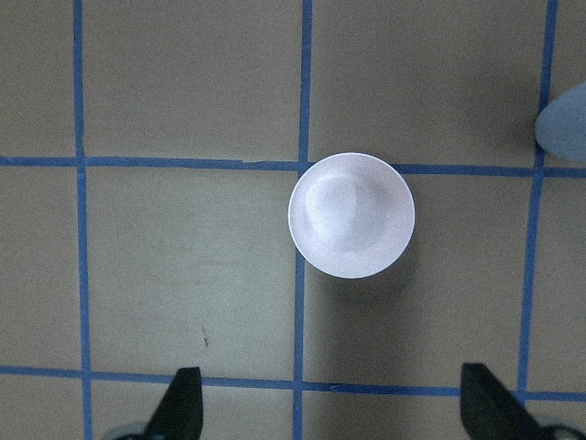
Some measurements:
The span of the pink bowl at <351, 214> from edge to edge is 0.127 m.
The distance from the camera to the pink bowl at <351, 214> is 0.446 m.
